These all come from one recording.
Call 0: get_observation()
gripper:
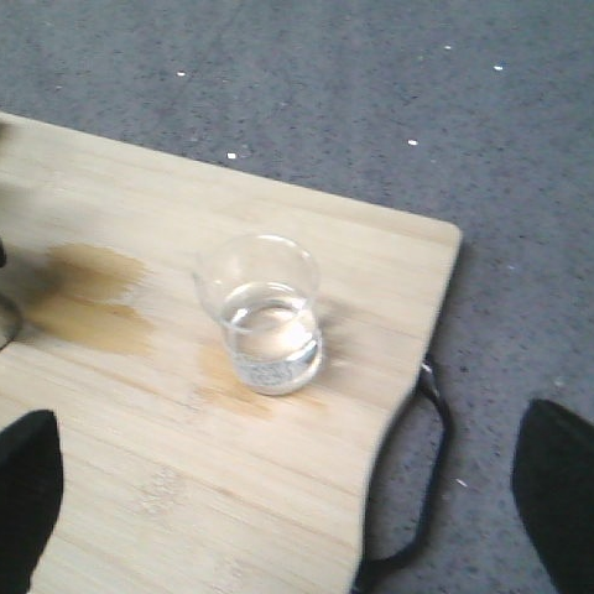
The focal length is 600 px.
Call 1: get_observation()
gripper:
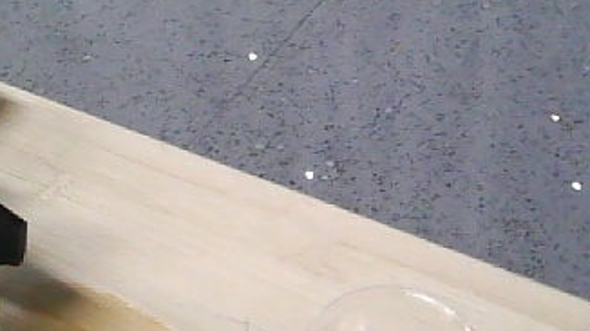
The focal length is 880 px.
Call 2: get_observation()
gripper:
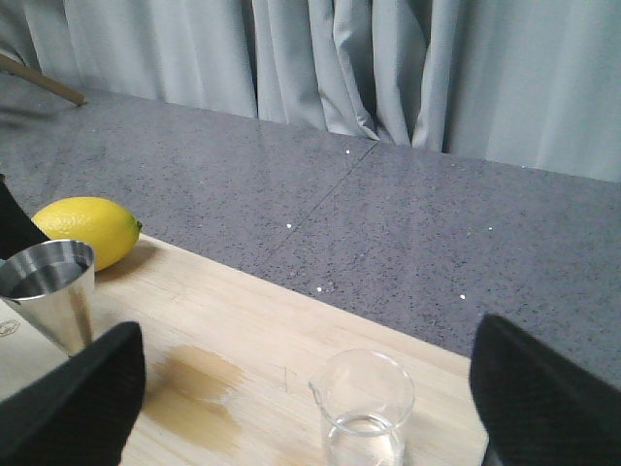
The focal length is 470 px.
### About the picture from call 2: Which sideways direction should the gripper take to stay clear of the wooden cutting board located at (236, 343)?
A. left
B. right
B

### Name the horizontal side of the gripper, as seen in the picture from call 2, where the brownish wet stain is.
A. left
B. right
A

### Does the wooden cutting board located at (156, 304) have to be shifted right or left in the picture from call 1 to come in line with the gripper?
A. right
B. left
A

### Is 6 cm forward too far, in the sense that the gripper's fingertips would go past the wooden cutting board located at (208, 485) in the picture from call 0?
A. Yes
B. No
B

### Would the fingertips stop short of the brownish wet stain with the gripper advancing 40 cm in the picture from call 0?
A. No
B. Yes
A

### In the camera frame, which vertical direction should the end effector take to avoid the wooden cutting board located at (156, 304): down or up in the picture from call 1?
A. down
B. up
B

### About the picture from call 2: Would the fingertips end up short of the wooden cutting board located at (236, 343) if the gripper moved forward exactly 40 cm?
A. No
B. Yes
A

